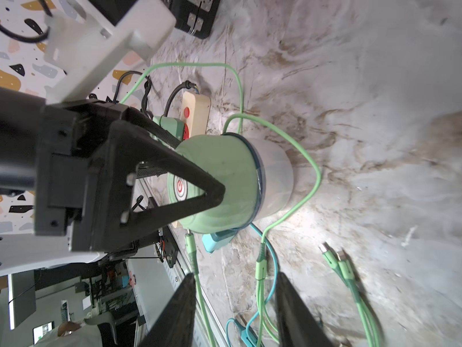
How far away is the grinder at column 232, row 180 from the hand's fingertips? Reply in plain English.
The gap from the gripper tips to the grinder at column 232, row 180 is around 73 millimeters.

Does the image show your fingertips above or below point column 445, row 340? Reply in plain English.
In the image, the fingertips are above point column 445, row 340.

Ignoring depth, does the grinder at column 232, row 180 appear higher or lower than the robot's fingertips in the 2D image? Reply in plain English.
The grinder at column 232, row 180 is higher in the 2D image.

